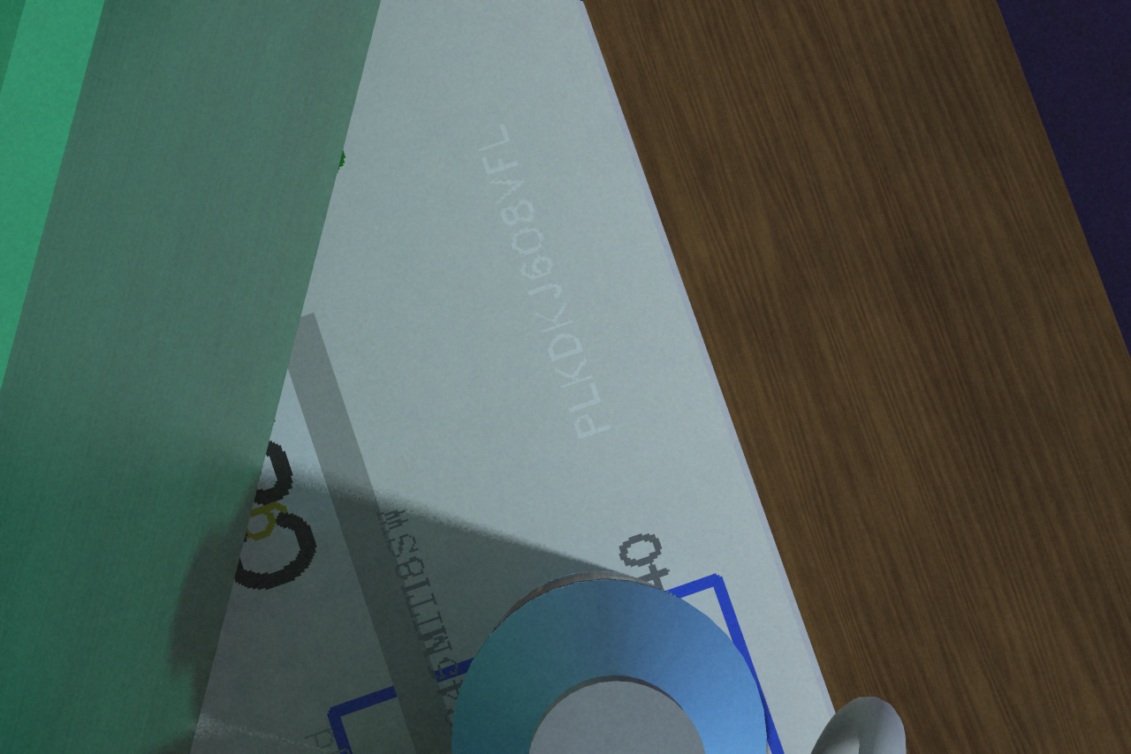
Which is the more distant of point x=978, y=327 and point x=636, y=621?
Answer: That would be point x=978, y=327.
Which is the more distant of point x=253, y=414 and point x=691, y=669?
Answer: That would be point x=253, y=414.
Which is the more distant of point x=656, y=752 and point x=846, y=530?
Answer: That would be point x=846, y=530.
From this vantage point, how far off is point x=393, y=468? Measure in millimetres.
Answer: Around 465 mm.
For the log: distance between point x=393, y=468 and point x=846, y=530? Measure in millimetres.
Answer: Approximately 708 mm.
How far does point x=656, y=752 sit from point x=636, y=621? Measure in millimetres.
Answer: Around 42 mm.
